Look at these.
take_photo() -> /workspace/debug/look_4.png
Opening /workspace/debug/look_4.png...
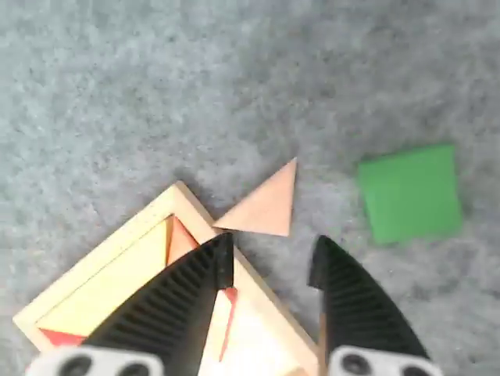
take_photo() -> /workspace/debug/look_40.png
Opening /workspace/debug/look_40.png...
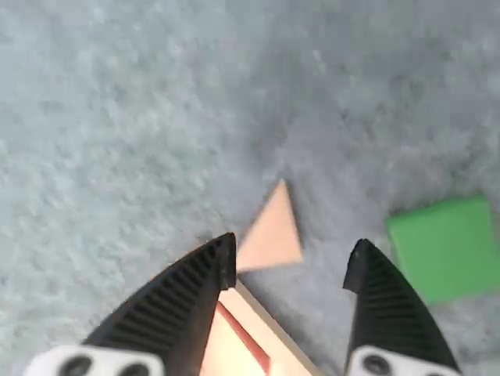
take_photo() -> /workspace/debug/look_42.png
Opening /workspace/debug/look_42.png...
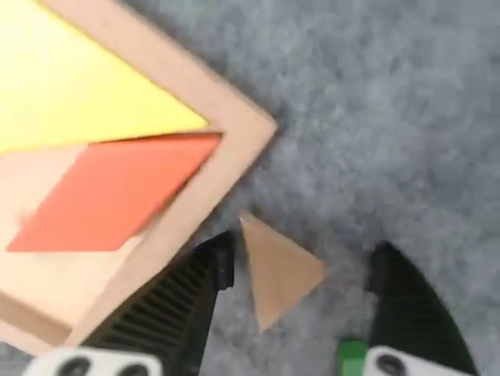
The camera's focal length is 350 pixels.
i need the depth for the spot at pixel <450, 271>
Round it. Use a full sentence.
Along the camera's viewing axis, the spot at pixel <450, 271> is 12 centimetres out.
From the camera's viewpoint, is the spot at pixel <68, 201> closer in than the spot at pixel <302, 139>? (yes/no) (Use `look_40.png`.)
no
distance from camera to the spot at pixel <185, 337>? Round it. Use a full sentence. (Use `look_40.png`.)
The spot at pixel <185, 337> has a depth from the camera of 8 centimetres.
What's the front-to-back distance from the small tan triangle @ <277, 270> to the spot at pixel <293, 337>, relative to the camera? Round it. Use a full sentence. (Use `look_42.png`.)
From the camera, the spot at pixel <293, 337> is more distant than the small tan triangle @ <277, 270> by 2 centimetres.
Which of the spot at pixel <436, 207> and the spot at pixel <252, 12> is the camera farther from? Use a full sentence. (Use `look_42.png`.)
Checking the spot at pixel <436, 207> against the spot at pixel <252, 12>, the farther from the camera turns out to be the spot at pixel <436, 207>.
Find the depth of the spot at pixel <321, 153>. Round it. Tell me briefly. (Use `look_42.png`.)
The depth of the spot at pixel <321, 153> is 10 centimetres.
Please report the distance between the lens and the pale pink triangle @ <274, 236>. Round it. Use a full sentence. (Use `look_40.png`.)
The pale pink triangle @ <274, 236> lies at roughly 15 centimetres from the camera.
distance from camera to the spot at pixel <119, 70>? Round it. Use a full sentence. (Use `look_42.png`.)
The z-distance from the camera to the spot at pixel <119, 70> is 9 centimetres.
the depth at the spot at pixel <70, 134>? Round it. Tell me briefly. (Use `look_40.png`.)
The depth of the spot at pixel <70, 134> is 17 centimetres.
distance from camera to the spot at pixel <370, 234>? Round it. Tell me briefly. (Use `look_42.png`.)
The spot at pixel <370, 234> sits 12 centimetres from the camera.
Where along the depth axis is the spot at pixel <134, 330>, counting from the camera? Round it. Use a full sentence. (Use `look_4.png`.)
From where the picture was taken, the spot at pixel <134, 330> is about 8 centimetres away.
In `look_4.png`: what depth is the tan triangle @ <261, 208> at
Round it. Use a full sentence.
Seen from the camera, the tan triangle @ <261, 208> lies at a depth of 16 centimetres.
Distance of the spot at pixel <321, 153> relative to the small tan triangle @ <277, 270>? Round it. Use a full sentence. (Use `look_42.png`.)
The distance of the small tan triangle @ <277, 270> from the spot at pixel <321, 153> is about 4 centimetres.
